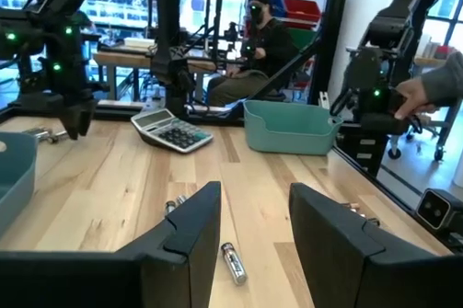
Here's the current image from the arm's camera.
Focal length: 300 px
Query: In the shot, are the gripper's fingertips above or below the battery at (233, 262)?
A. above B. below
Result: A. above
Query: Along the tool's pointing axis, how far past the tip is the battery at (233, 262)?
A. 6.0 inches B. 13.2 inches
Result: A. 6.0 inches
